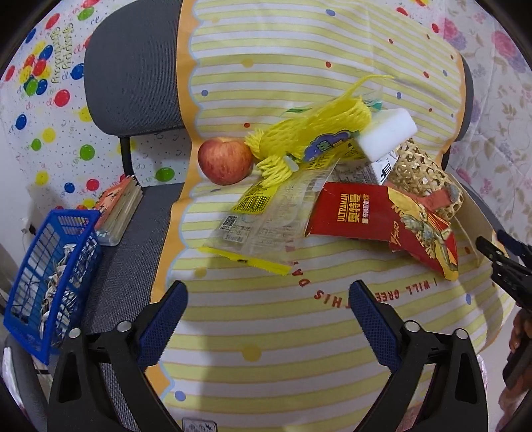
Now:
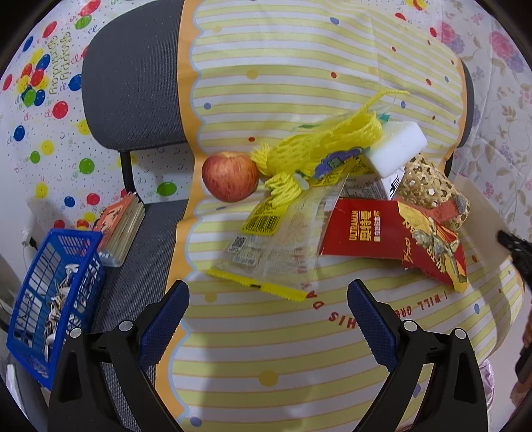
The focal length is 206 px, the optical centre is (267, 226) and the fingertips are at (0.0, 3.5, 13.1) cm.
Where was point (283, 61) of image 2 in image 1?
[278, 51]
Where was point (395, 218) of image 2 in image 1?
[384, 202]
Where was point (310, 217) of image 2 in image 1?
[299, 197]
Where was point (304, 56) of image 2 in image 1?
[299, 46]
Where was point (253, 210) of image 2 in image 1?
[246, 191]
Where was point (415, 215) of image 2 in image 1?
[405, 200]
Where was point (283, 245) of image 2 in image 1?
[271, 223]
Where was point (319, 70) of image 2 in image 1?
[313, 59]
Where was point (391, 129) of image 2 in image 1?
[381, 116]
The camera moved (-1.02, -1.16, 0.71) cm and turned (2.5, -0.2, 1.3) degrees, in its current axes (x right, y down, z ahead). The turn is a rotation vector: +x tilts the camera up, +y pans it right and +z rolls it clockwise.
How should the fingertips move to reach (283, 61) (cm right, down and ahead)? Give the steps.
In image 1: (278, 51)
Lens distortion: too large to triangulate
Estimated depth ≈ 20.1 cm
Right of the camera ≈ 2.0 cm
Down from the camera ≈ -21.2 cm
From the fingertips = (right, down, depth) − fingertips = (2.0, -21.2, 20.1) − (0.0, 3.5, 13.1) = (2.0, -24.7, 7.0) cm
Between the fingers? no
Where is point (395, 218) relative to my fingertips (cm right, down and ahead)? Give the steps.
In image 1: (384, 202)
Lens distortion: too large to triangulate
Estimated depth ≈ 18.8 cm
Right of the camera ≈ 13.6 cm
Down from the camera ≈ -0.8 cm
From the fingertips = (right, down, depth) − fingertips = (13.6, -0.8, 18.8) − (0.0, 3.5, 13.1) = (13.6, -4.3, 5.7) cm
Between the fingers? no
